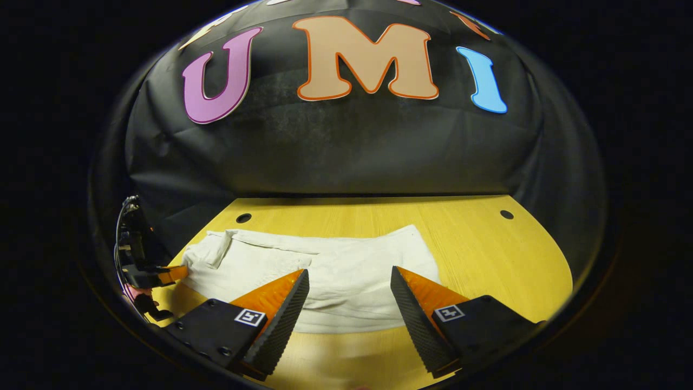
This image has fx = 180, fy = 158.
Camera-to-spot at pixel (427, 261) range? 11.0 inches.
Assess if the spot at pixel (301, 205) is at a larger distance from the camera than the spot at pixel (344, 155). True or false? True.
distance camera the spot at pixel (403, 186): 21.2 inches.
